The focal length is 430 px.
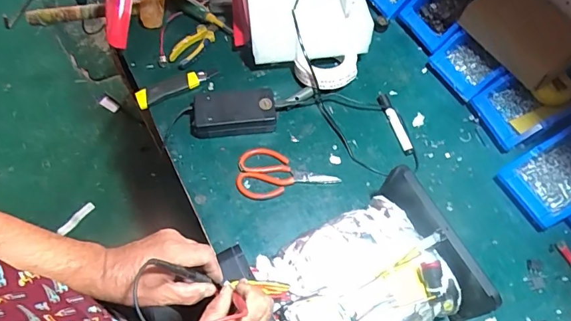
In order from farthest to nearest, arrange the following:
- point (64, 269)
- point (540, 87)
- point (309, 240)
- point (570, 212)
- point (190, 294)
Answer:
point (540, 87) → point (570, 212) → point (309, 240) → point (190, 294) → point (64, 269)

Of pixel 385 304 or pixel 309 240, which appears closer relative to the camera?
pixel 385 304

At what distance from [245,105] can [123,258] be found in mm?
396

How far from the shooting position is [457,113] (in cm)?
84.8

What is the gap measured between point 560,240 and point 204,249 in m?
0.609

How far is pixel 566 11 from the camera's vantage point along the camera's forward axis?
78.7 cm

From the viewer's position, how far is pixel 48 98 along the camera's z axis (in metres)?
1.573

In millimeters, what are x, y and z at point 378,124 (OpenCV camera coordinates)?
(176, -68, 829)

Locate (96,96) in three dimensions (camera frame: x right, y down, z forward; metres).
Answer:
(-0.717, -0.242, 1.607)

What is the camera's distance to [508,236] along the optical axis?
0.750 meters

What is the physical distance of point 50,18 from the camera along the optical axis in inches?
33.37

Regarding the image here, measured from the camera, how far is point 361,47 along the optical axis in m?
0.860

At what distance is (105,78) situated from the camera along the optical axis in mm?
1587

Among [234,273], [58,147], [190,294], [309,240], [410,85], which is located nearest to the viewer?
[190,294]

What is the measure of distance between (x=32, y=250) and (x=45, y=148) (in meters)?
1.257

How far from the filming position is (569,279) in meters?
0.714

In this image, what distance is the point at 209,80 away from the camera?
854 millimetres

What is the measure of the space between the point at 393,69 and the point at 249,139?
1.093 feet

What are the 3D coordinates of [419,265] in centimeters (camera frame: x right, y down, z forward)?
(18.2, 14.4, 60.0)

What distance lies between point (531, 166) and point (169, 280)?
0.651m

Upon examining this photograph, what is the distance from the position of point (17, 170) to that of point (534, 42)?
155.6cm

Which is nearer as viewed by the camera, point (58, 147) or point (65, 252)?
point (65, 252)
